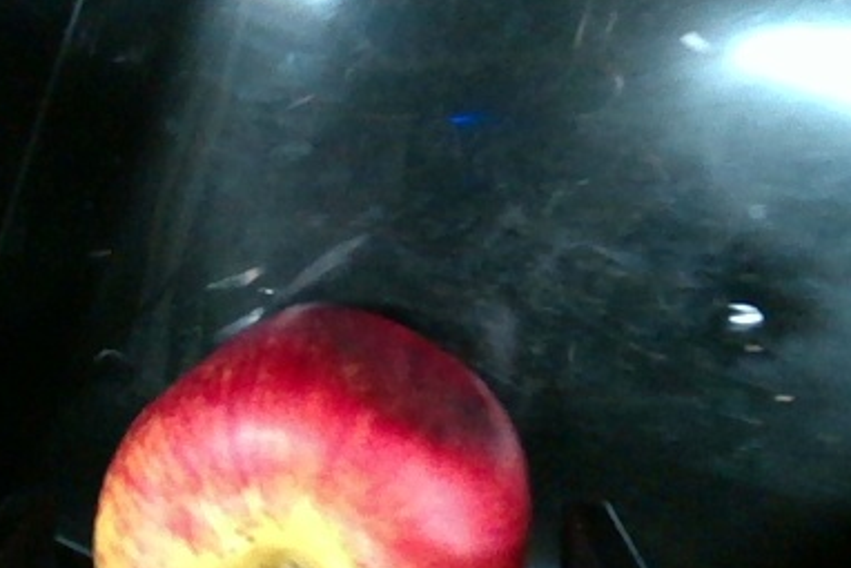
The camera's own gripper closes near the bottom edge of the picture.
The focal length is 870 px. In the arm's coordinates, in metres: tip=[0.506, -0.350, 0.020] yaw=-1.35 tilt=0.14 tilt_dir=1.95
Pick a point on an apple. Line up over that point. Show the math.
Apple: at (315, 517)
Where the gripper would land: (309, 554)
Offset right in the image ≈ 0.010 m
Offset up in the image ≈ 0.027 m
Image right, in the arm's axes = (cos(yaw), sin(yaw)) = (cos(-1.35), sin(-1.35)) = (0.219, -0.976)
Image up, in the arm's axes = (-sin(yaw), cos(yaw)) = (0.976, 0.219)
Move = offset right * image right + offset up * image up = 0.010 * (0.219, -0.976) + 0.027 * (0.976, 0.219) = (0.029, -0.004) m
Goal = tip + move = (0.506, -0.350) + (0.029, -0.004) = (0.535, -0.354) m
Length of the move = sqrt(0.029^2 + (-0.004)^2) = 0.029 m
Lined up before moving (within 0.02 m)? 0.029 >= 0.02, so no
